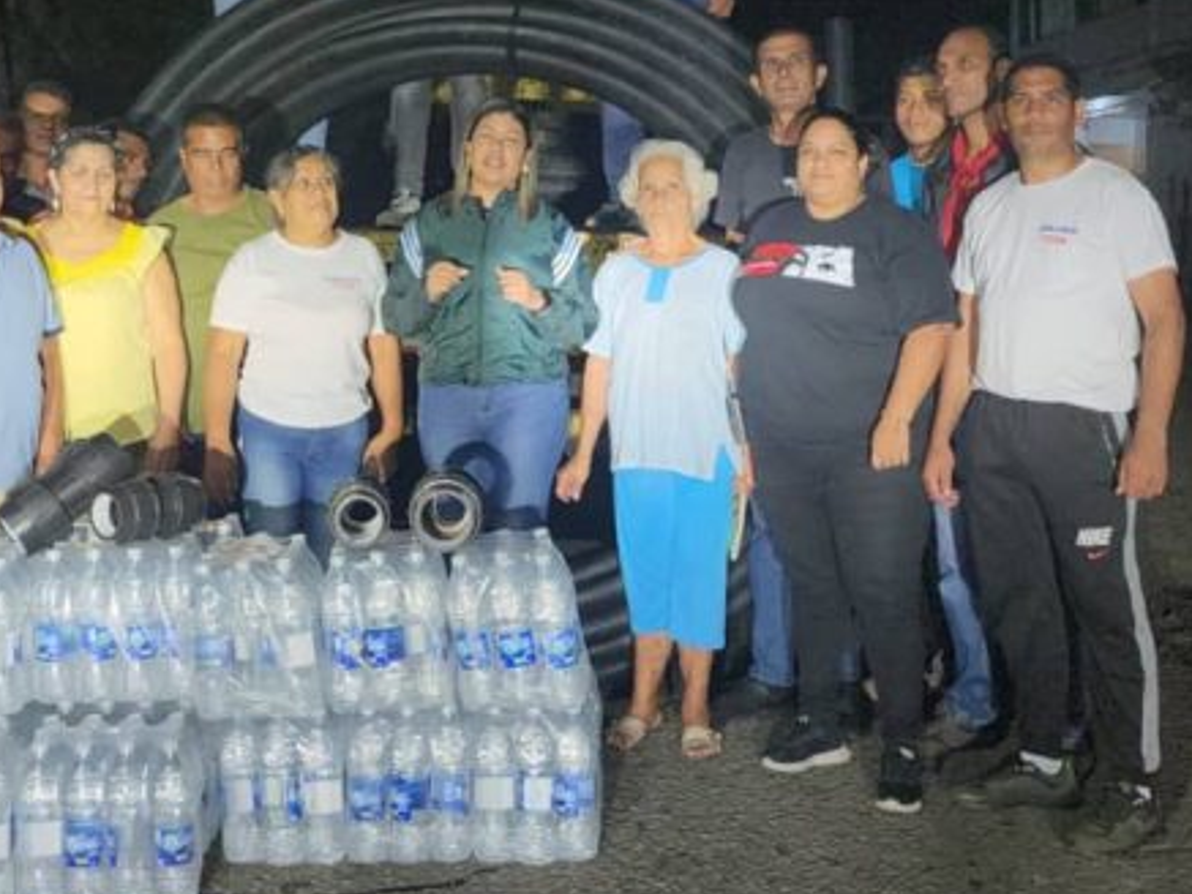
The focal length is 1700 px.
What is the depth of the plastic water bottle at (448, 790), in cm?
429.7
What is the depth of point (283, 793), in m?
4.305
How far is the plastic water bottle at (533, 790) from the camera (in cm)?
430.1
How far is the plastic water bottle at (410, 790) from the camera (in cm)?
430.9
